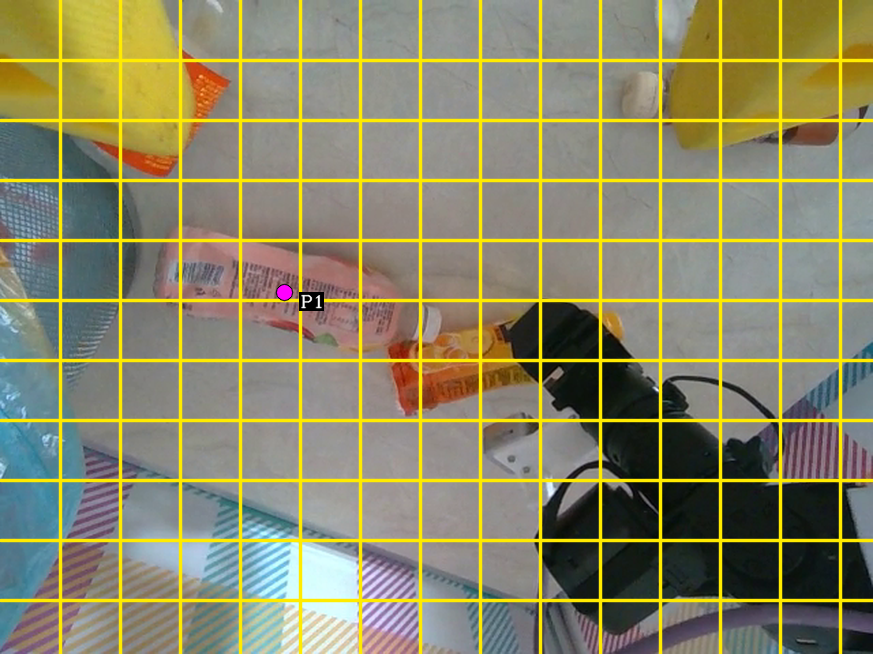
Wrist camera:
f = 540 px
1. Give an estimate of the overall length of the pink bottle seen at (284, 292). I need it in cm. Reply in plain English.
Roughly 21.0cm.
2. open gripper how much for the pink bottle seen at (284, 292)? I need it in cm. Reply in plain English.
Around 5.6cm across.
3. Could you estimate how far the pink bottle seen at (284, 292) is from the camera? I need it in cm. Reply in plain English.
Its depth is about 38.2cm.
